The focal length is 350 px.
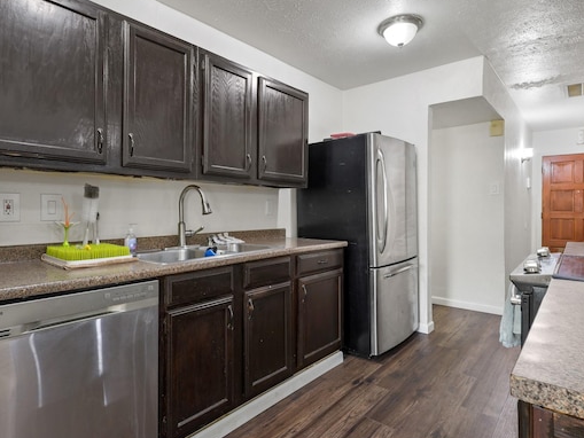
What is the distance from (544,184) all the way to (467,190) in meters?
2.88

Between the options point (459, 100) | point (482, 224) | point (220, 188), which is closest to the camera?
point (220, 188)

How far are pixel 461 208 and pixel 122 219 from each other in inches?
143

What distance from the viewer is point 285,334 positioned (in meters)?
2.16

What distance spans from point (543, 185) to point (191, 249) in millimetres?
6133

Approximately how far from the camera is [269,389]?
206 centimetres

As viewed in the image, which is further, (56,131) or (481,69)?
(481,69)

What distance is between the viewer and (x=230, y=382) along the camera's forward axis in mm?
1812

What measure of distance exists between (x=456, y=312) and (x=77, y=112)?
13.1 ft

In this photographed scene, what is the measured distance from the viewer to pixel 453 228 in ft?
13.8

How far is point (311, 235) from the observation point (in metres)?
3.01

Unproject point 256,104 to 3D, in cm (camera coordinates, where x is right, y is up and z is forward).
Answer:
(-24, 76, 236)

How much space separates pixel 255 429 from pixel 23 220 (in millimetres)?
1557

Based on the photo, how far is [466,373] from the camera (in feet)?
8.27

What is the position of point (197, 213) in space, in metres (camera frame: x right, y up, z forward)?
(-0.66, 0.04, 2.43)

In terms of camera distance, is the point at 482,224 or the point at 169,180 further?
the point at 482,224

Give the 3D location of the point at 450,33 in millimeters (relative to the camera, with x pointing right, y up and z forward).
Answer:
(1153, 1355, 2602)

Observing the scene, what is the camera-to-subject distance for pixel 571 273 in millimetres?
1365

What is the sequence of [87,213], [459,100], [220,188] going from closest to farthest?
[87,213] < [220,188] < [459,100]

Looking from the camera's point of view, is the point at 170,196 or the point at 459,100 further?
the point at 459,100

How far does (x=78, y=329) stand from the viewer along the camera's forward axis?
1.26 metres

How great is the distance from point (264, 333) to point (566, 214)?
5959 millimetres

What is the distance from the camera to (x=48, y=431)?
121 cm
